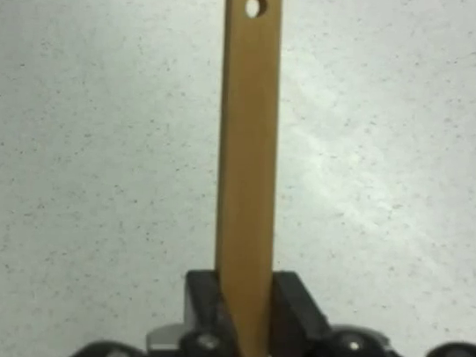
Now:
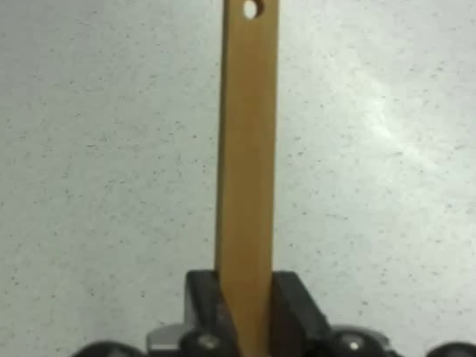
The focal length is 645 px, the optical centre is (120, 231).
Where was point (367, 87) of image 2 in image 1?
[304, 144]
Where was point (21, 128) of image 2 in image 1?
out of view
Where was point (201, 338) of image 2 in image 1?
on the gripper
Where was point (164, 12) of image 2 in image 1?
[93, 65]
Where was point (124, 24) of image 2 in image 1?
[53, 78]
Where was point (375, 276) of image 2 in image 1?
hidden
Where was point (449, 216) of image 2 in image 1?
[392, 280]
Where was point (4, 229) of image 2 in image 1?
out of view
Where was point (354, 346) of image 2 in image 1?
on the gripper
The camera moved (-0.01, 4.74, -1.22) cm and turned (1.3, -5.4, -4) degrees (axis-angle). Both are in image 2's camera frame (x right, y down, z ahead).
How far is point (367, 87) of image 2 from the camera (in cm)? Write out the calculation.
Same point in image 1: (304, 144)
Lens distortion: small
With the camera's turn undone = (304, 144) rotated by (-1.3, 5.4, 4) degrees = (376, 172)
Disparity in y = 172 - 87 = 85 px
Pixels from centre = 172 - 231 = -59 px
Depth = (focal length · move down - pixels from centre · move ahead) / disparity = (645 · 4.74 - (-59) · (-1.22)) / 85 = (3057.3 - 71.98) / 85 = 2985.32 / 85 = 35.1 cm
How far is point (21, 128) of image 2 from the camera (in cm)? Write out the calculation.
Same point in image 1: out of view, so can't triangulate
Estimated depth ≈ 40.6 cm
